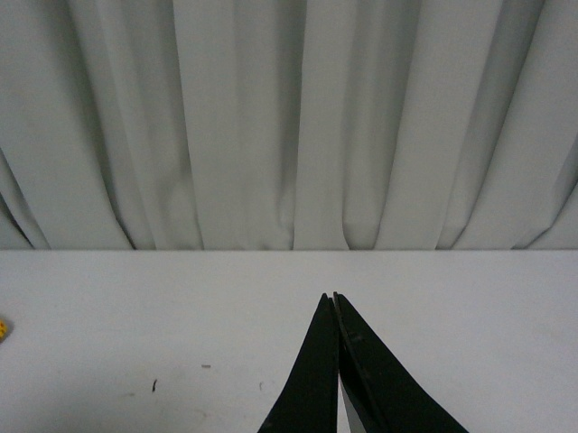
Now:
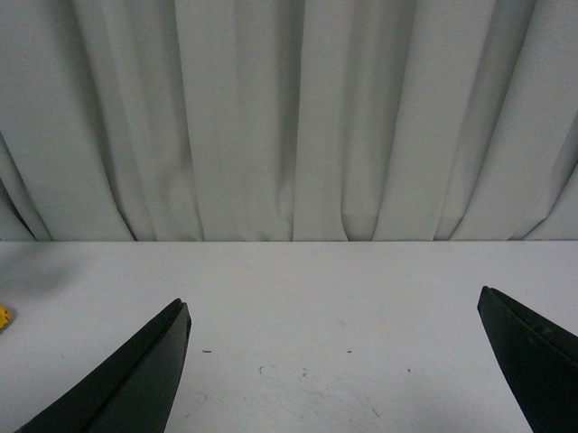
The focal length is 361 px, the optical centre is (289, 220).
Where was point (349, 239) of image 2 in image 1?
[350, 248]
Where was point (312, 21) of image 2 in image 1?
[313, 30]
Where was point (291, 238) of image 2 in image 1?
[291, 247]
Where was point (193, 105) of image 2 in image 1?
[192, 115]
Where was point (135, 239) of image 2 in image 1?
[134, 248]
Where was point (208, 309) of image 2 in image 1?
[207, 322]
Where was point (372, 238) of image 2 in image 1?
[374, 247]
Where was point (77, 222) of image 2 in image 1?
[75, 231]
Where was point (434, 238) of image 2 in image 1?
[437, 247]
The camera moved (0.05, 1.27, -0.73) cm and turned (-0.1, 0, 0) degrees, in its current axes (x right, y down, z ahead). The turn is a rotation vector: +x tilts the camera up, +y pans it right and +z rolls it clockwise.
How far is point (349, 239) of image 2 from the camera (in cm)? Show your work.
Same point in image 1: (350, 248)
Lens distortion: small
With the camera's turn undone = (350, 248) rotated by (0.1, 0, 0) degrees = (350, 247)
Parallax in y = 247 - 239 = 8 px, too small to triangulate
Estimated depth ≈ 58.7 cm
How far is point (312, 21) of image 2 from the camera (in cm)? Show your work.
Same point in image 1: (313, 30)
Lens distortion: small
With the camera's turn undone = (313, 30) rotated by (0.1, 0, 0) degrees = (313, 29)
Parallax in y = 29 - 21 = 8 px, too small to triangulate
Estimated depth ≈ 38.4 cm
